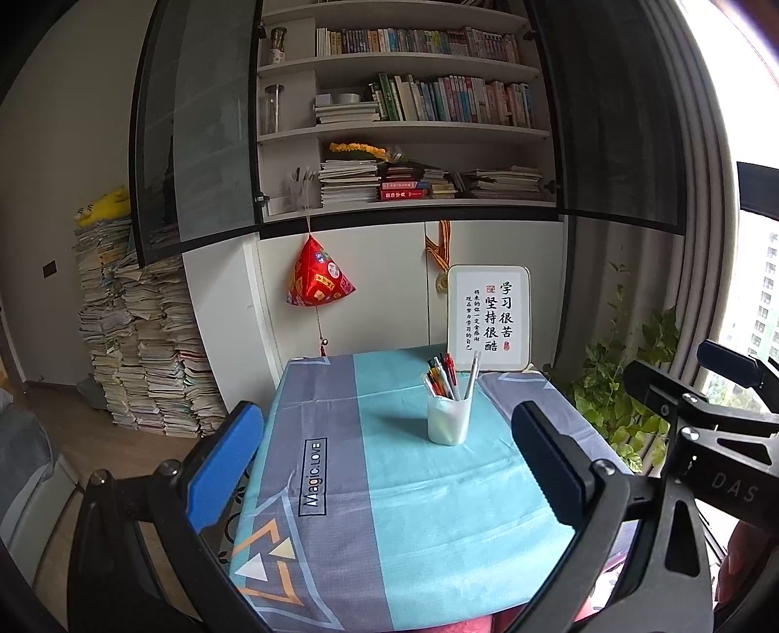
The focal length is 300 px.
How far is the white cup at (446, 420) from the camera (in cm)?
46.4
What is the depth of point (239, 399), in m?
0.96
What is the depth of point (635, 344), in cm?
68.5
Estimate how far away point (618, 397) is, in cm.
62.8
